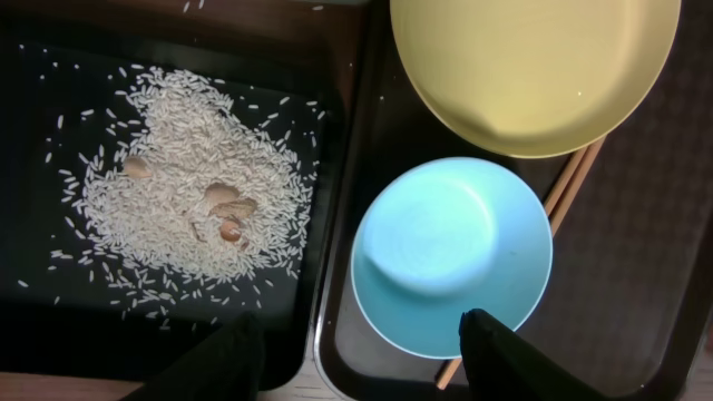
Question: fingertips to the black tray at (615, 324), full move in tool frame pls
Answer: right 202 mm, then down 139 mm, then forward 140 mm

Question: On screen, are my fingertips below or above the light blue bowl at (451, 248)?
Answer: below

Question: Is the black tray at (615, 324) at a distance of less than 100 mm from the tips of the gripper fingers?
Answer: no

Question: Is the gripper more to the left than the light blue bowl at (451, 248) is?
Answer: yes

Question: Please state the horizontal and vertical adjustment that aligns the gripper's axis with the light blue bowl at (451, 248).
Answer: right 64 mm, then down 67 mm

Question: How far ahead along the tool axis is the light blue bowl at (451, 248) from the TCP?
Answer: about 138 mm

